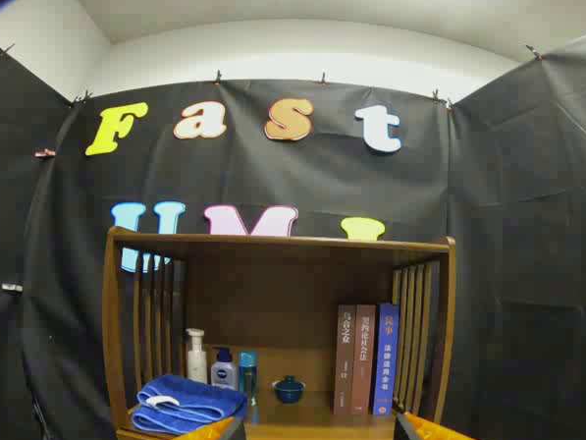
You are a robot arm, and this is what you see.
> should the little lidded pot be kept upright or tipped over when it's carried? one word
upright
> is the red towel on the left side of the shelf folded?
the towel there is actually blue, and it looks loosely folded.
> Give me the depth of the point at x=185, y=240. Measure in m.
0.477 meters
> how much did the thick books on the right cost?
can't tell from the photo
